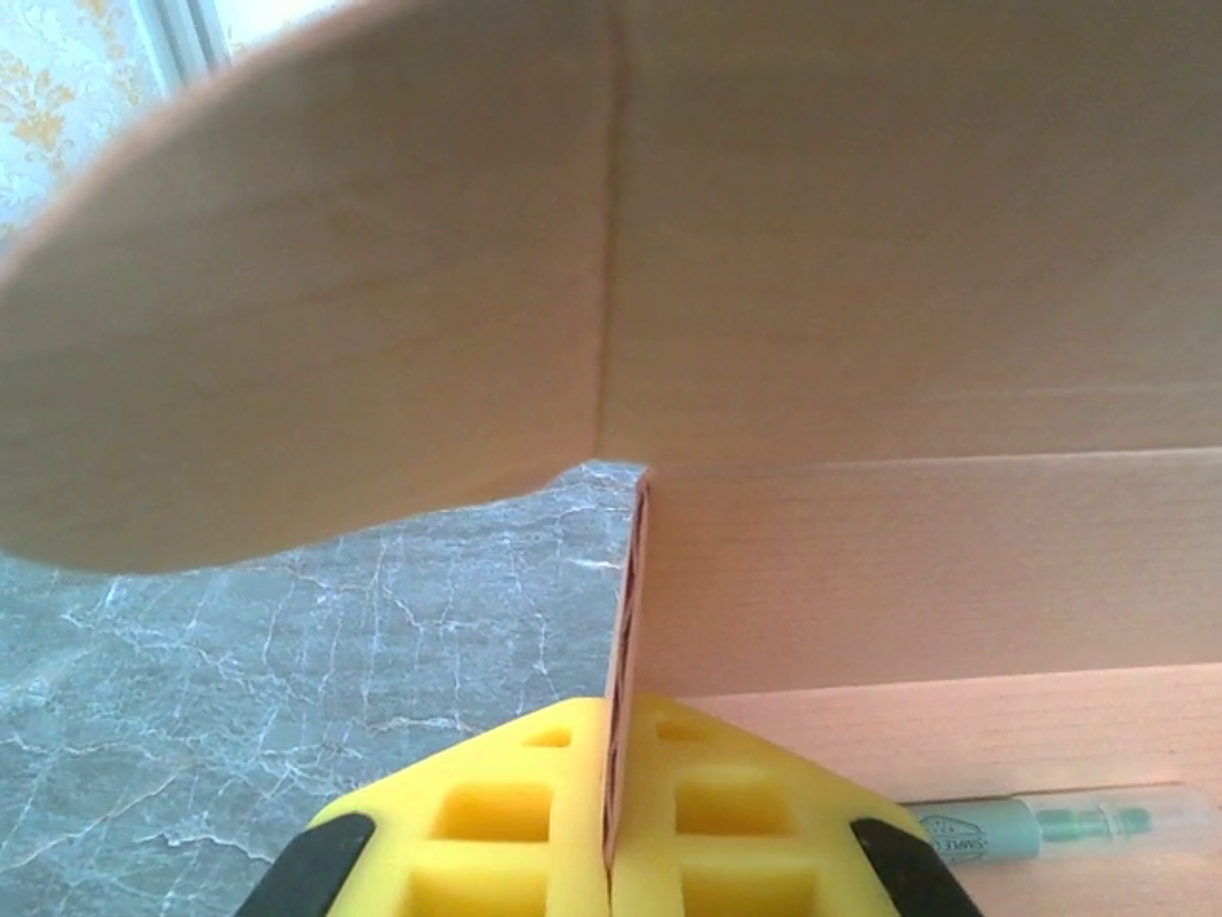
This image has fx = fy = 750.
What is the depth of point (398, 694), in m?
0.187
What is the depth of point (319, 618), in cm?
20.5
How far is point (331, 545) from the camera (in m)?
0.225
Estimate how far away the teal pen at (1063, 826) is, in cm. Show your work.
Real size: about 1.2 cm
Endpoints: (1062, 794), (1065, 857)
Size in the image = sqrt((1065 - 1062)^2 + (857 - 794)^2) = 63 px
Depth = focal length * real size / size in the image = 750 * 1.2 / 63 = 14.3 cm
